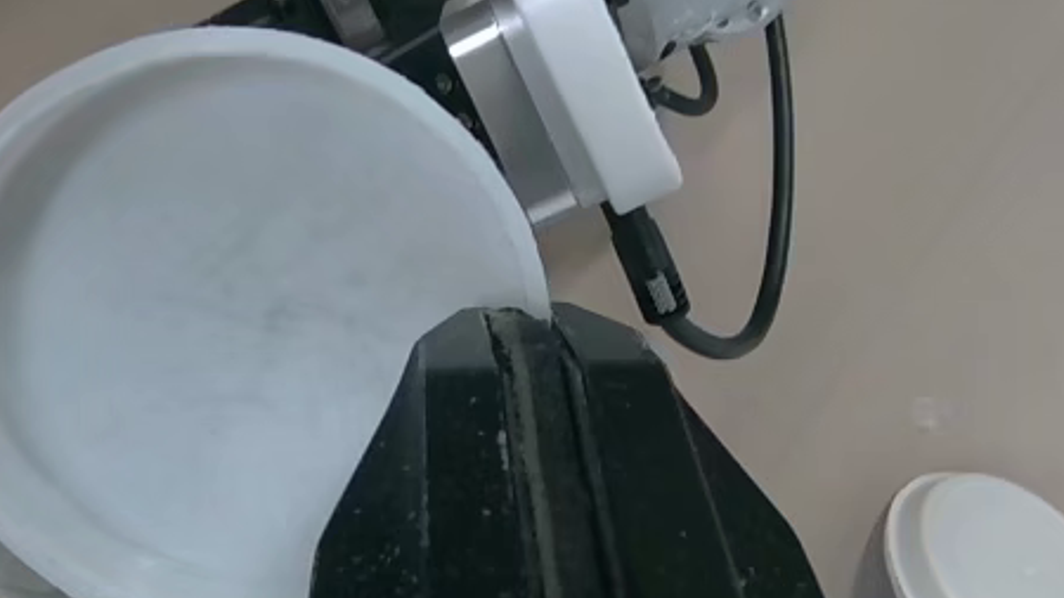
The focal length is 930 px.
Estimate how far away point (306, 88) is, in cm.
9.7
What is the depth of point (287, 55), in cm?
9.5
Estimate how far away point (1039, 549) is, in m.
0.385
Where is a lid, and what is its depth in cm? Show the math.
Position in the image: (187, 258)
Opposite edges: (14, 552), (380, 67)
Size in pixels = √((380 - 14)² + (552 - 67)²) = 608 px
Physical size ≈ 6.2 cm
Distance from the camera = focal length × physical size / size in pixels = 930 × 6.2 / 608 = 9.5 cm
